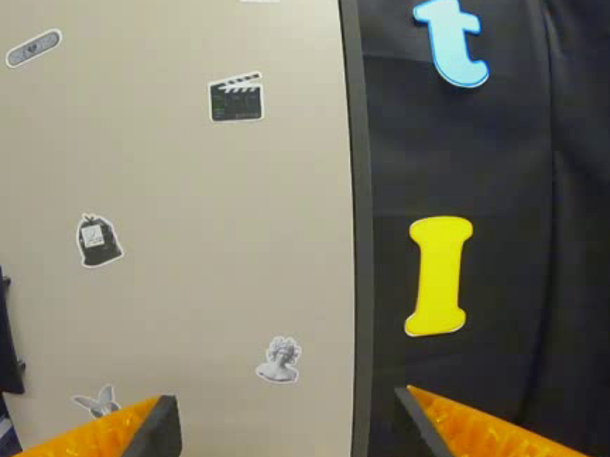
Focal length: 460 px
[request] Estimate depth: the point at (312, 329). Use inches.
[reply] 13.9
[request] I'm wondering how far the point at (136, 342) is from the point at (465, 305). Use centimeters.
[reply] 65.7
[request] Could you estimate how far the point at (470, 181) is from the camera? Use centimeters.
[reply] 81.9
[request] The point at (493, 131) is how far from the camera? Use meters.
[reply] 0.823
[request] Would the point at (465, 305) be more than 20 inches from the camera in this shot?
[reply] yep
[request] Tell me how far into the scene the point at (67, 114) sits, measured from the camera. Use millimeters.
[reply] 333
